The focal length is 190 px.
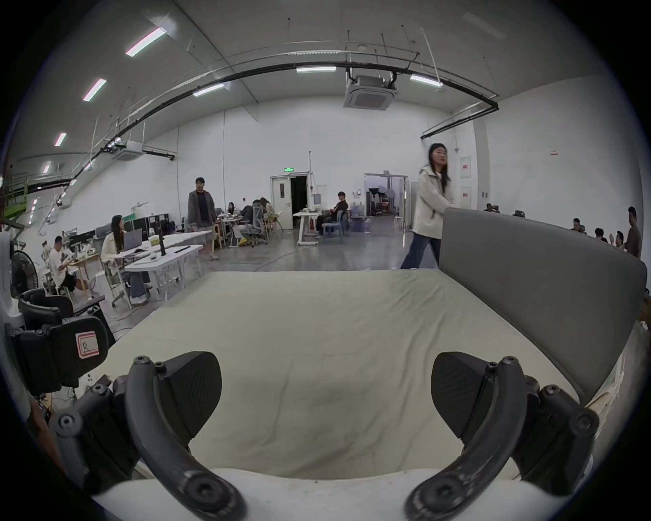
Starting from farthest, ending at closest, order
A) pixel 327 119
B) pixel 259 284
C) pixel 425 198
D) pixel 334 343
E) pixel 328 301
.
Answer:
pixel 327 119 > pixel 425 198 > pixel 259 284 > pixel 328 301 > pixel 334 343

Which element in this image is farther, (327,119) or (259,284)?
(327,119)

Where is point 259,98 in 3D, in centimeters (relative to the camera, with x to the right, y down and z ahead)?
(-252.0, -616.0, 533.9)

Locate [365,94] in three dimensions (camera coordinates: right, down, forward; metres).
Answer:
(0.795, -3.338, 2.887)

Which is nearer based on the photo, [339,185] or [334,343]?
[334,343]

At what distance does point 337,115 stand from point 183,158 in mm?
6724

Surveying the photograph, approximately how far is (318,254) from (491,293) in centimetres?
323.8

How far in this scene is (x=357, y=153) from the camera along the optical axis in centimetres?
641.8

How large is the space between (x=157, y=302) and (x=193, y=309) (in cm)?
178.4

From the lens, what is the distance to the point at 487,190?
543.6 cm

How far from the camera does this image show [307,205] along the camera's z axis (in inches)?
280.40

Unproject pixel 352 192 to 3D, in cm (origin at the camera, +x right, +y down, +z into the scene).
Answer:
(99.3, -252.7, 686.6)

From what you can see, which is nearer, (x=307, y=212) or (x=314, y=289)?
(x=314, y=289)

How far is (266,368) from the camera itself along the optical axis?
22.90 inches

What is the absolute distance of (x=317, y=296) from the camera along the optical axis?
3.609ft

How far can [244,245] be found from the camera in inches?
190.66

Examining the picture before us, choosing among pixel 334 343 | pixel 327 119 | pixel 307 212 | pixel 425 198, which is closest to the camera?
pixel 334 343

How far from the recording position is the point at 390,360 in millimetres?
602

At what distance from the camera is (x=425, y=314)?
0.852m

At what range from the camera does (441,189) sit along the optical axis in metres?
1.570

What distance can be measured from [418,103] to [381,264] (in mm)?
7370

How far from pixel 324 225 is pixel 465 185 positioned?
20.597 ft

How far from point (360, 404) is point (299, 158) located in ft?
24.280
